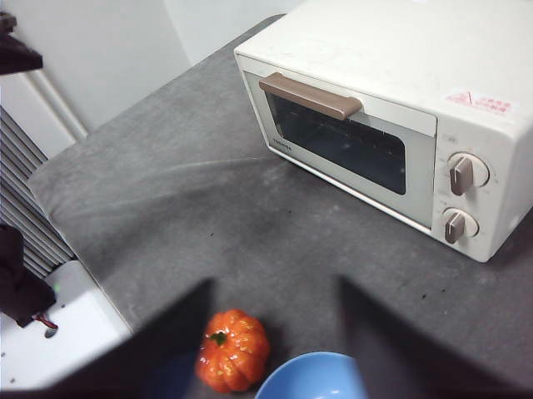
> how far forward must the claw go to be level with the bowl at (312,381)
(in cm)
around 17.0 centimetres
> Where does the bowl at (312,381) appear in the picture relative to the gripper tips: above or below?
below
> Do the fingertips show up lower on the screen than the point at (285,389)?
nope
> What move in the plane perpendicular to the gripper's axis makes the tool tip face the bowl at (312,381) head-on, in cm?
3.7 centimetres to the right and 22.4 centimetres down
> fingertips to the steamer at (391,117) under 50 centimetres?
yep
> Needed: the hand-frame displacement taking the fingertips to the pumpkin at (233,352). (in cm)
4.0 centimetres to the left, 20.7 centimetres down and 19.1 centimetres forward
